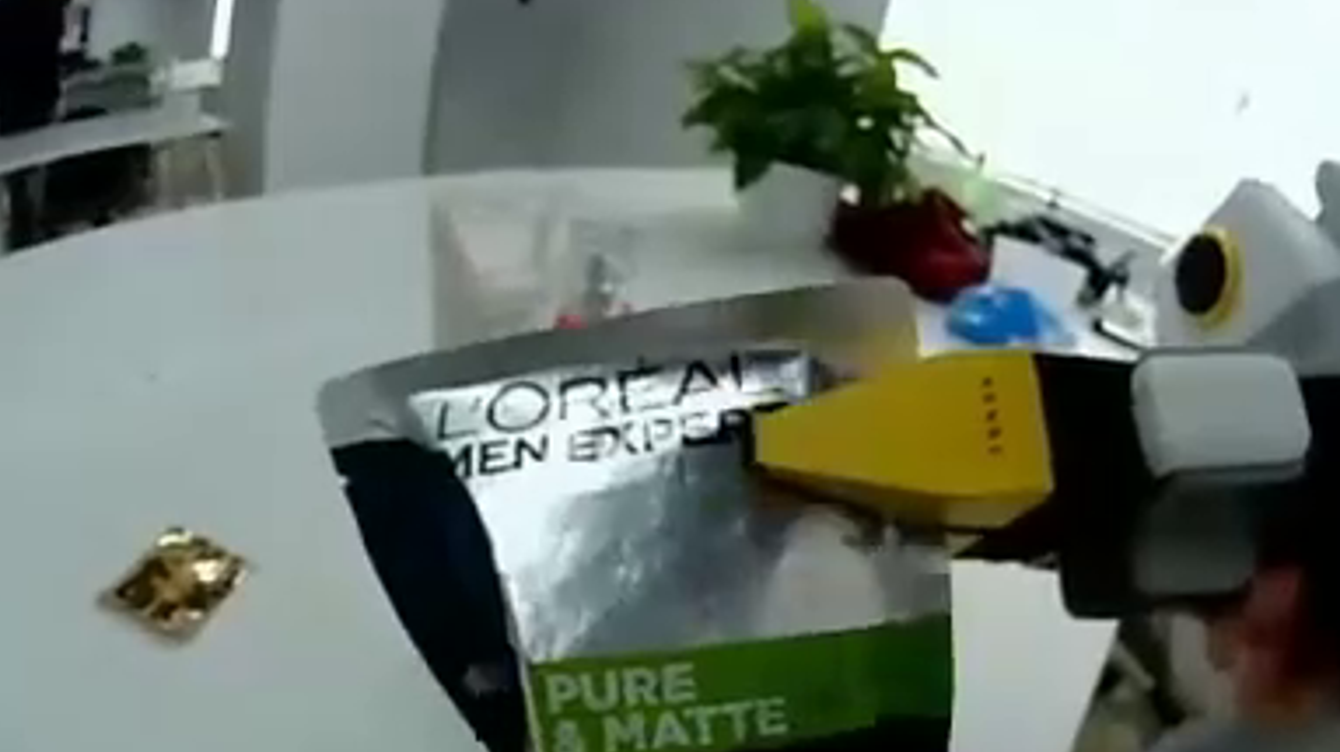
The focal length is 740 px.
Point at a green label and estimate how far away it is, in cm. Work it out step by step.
Location: (732, 697)
Edge pixels: (737, 643), (749, 751)
Apparent span = sqrt((749 - 737)^2 + (751 - 643)^2) = 109 px
Physical span ≈ 1.7 cm
Distance = focal length * physical span / apparent span = 740 * 1.7 / 109 = 11.5 cm
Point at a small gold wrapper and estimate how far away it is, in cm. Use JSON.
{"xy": [190, 575], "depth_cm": 28.2}
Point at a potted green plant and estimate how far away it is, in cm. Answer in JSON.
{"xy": [820, 120], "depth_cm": 83.9}
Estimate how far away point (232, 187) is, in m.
2.221
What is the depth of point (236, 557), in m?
0.301
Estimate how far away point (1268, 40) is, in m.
1.420
